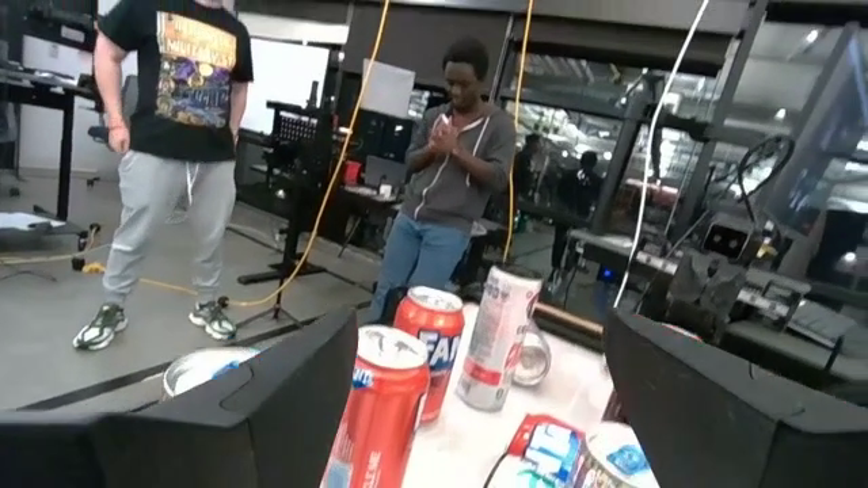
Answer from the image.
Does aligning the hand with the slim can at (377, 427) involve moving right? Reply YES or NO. NO
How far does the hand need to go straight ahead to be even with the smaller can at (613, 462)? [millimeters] 68
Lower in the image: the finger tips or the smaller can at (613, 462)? the smaller can at (613, 462)
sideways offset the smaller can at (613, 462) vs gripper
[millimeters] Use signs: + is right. 75
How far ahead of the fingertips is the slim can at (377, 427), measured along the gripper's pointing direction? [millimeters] 127
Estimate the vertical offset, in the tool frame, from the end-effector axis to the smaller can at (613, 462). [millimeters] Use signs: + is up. -115
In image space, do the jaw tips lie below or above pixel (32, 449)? above
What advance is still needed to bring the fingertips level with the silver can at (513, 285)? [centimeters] 31.2
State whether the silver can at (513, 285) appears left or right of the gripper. right
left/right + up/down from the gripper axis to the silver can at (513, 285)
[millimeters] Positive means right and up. (65, -133)
